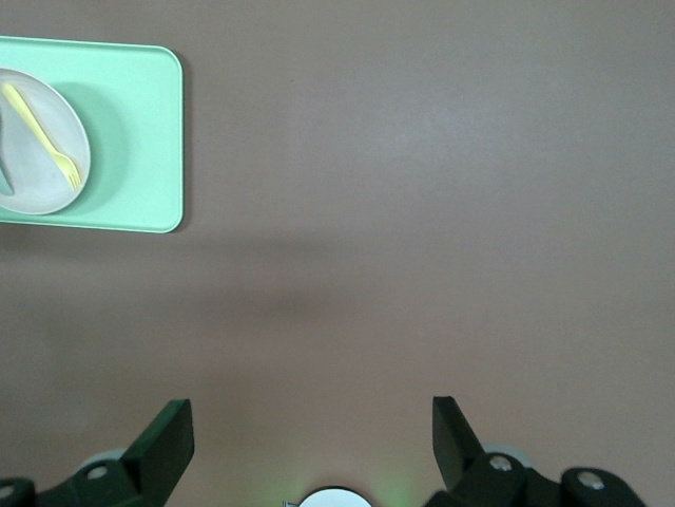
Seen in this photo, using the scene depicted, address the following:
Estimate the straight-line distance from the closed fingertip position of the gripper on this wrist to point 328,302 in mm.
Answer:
470

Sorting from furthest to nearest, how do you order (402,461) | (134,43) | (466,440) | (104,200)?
(402,461)
(104,200)
(134,43)
(466,440)

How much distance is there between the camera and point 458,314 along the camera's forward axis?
2.060 feet

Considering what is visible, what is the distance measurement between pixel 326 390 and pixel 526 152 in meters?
0.473

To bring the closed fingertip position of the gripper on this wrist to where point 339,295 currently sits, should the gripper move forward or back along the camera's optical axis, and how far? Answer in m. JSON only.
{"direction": "forward", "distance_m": 0.467}

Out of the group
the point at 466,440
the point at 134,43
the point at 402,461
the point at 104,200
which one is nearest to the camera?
the point at 466,440

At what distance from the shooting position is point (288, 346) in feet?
2.133

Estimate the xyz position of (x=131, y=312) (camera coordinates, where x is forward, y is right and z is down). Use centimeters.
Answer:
(65.2, -33.5, 9.1)

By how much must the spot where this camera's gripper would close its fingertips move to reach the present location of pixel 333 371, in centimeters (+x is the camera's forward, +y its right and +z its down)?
(49.0, 0.1, 12.6)

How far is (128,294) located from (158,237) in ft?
0.356

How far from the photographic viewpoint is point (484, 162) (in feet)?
1.918

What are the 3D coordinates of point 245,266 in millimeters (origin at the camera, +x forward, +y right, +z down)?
(630, -146, 18)

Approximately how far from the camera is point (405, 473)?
683 mm

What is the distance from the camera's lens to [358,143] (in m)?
0.589

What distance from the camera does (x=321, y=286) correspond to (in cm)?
63.0

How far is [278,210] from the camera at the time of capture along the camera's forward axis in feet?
2.007

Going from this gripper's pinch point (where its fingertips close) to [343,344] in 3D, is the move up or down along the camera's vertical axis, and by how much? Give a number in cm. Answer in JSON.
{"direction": "down", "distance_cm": 8.2}

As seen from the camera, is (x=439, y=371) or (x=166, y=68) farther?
(x=439, y=371)

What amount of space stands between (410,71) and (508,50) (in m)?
0.136

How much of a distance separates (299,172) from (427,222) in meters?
0.203

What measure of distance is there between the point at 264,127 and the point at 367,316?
1.057 feet

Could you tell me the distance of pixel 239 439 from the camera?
2.248 feet

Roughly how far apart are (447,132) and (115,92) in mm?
486

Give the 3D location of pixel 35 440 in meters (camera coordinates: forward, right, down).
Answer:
(0.704, -0.530, 0.323)

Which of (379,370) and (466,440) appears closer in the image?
(466,440)

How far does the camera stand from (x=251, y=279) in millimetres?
633
